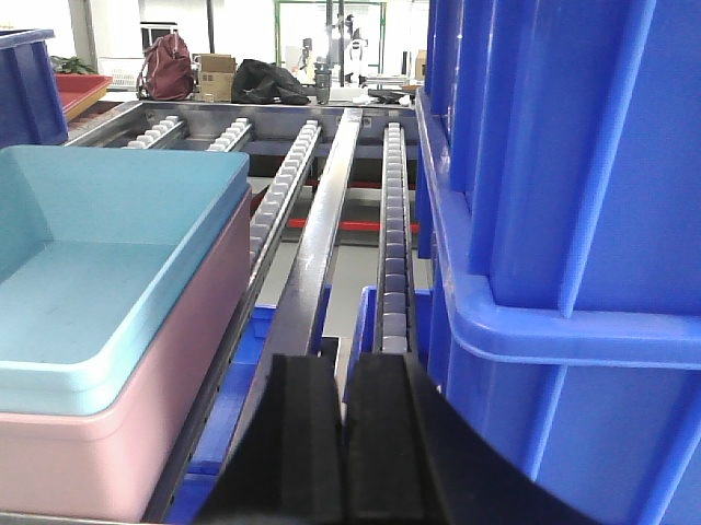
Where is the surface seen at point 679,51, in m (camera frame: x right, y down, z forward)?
(0.112, -0.066, 0.183)

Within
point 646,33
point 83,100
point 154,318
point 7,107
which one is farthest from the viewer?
point 83,100

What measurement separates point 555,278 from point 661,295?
0.142 feet

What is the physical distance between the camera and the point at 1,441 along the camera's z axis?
0.271m

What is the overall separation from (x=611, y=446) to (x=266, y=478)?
0.238m

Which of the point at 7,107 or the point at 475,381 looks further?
the point at 7,107

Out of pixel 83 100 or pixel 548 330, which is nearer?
pixel 548 330

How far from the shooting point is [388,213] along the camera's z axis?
75.3 cm

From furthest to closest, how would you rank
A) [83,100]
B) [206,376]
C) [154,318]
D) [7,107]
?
[83,100]
[7,107]
[206,376]
[154,318]

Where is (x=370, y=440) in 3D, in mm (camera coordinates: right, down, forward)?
(3, 31, 85)

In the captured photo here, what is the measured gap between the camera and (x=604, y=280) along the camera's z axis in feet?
0.735

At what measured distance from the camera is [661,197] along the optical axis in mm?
207

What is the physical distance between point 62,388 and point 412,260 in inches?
16.89

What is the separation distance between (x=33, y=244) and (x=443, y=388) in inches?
17.09

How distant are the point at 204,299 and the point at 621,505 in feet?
0.984

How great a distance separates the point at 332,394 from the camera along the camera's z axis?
0.099m

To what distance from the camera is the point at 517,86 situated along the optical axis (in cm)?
20.6

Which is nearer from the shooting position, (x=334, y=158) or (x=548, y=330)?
(x=548, y=330)

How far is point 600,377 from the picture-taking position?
0.242 m

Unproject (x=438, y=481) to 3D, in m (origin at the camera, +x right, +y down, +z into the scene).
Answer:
(0.012, 0.031, 0.072)

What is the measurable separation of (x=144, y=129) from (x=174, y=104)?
85 mm

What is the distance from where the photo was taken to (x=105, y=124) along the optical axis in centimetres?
100.9

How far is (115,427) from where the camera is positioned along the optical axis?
281mm
